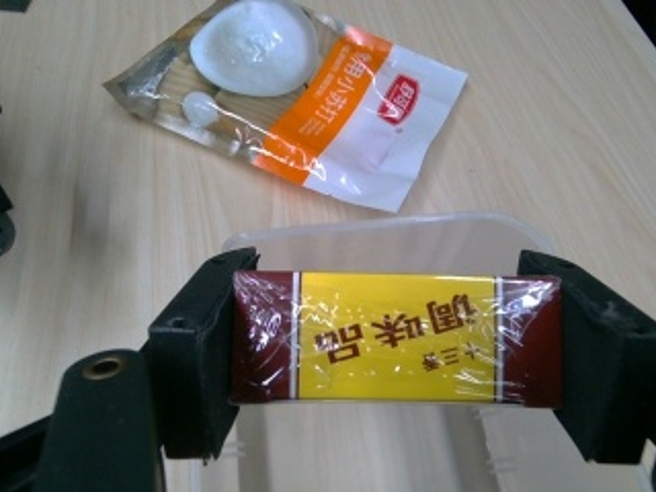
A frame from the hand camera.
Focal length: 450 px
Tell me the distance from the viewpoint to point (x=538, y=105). 33.6 centimeters
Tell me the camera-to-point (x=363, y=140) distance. 29.6 centimeters
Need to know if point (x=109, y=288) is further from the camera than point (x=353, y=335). yep
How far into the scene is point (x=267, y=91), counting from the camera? 30.4 centimeters
